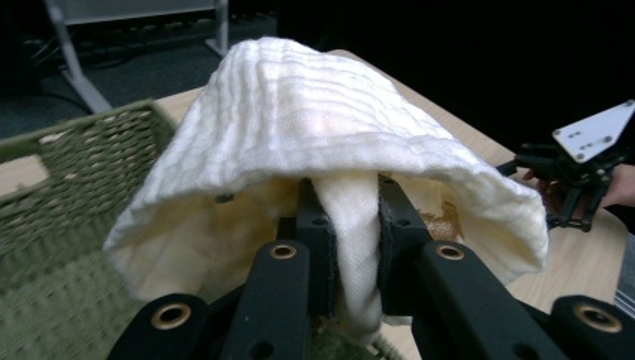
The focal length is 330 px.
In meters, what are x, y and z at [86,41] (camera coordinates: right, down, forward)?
(-1.211, -0.725, 1.684)

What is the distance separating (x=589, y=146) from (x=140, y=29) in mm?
2204

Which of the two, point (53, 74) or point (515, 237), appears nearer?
point (515, 237)

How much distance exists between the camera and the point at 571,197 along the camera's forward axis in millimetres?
410

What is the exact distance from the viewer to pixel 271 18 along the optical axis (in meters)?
2.37

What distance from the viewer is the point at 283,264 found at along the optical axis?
6.7 centimetres

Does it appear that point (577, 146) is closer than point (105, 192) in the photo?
No

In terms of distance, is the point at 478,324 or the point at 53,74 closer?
the point at 478,324

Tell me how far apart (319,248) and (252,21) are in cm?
250.4

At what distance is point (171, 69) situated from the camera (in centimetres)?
170.9

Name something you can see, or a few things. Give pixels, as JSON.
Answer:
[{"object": "cloth", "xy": [315, 141]}]

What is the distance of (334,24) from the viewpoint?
146.0 centimetres

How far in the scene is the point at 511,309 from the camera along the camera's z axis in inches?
2.12

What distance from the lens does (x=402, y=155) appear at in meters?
0.08

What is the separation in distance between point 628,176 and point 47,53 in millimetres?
2028

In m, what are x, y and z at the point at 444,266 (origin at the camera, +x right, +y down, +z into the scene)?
(0.026, 0.017, 0.066)

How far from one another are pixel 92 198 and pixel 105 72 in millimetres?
1618

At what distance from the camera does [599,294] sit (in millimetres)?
390
